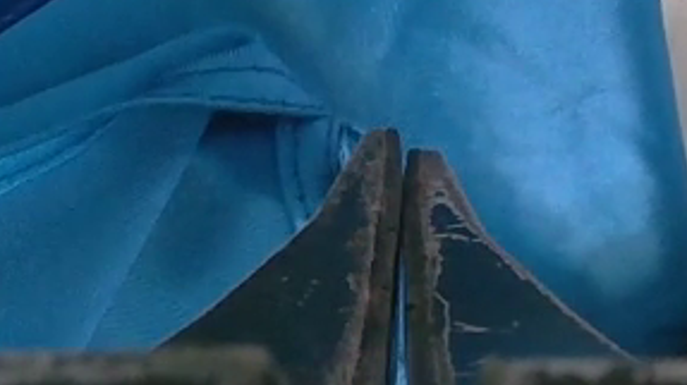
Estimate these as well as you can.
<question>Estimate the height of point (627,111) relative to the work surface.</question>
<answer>roughly 1.7 cm</answer>
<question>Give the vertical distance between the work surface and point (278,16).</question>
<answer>roughly 0.0 cm</answer>
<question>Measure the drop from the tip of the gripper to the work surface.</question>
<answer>roughly 5.1 cm</answer>
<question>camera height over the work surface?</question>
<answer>roughly 13.7 cm</answer>
